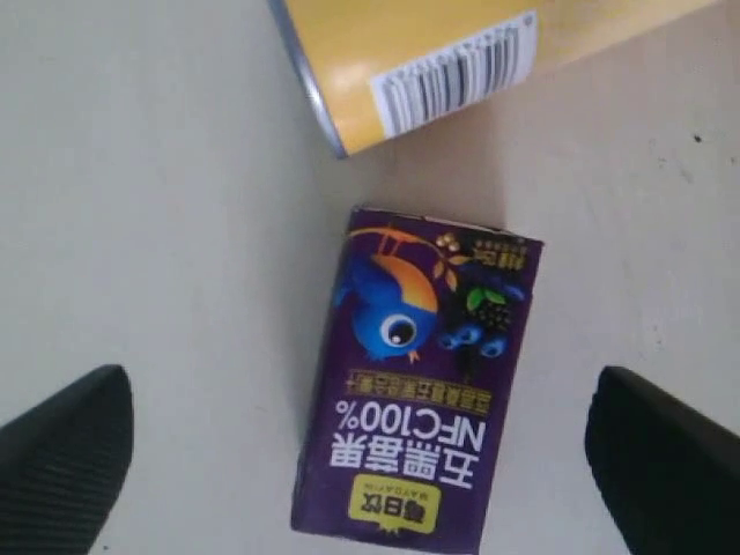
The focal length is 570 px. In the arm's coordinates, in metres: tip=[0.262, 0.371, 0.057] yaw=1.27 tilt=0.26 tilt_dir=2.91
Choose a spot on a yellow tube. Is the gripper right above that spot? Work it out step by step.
Yellow tube: at (463, 59)
Where the gripper would land: (366, 371)
Offset right in the picture ≈ 0.019 m
Offset up in the picture ≈ 0.072 m
Picture right, in the arm's axes = (cos(yaw), sin(yaw)) = (cos(1.27), sin(1.27)) = (0.296, 0.955)
Picture up, in the arm's axes = (-sin(yaw), cos(yaw)) = (-0.955, 0.296)
Move = offset right * picture right + offset up * picture up = 0.019 * (0.296, 0.955) + 0.072 * (-0.955, 0.296) = (-0.063, 0.039) m
Goal = tip + move = (0.262, 0.371) + (-0.063, 0.039) = (0.199, 0.410) m
Length of the move = sqrt((-0.063)^2 + 0.039^2) = 0.074 m
Lined up (within 0.02 m)? 0.074 >= 0.02, so no
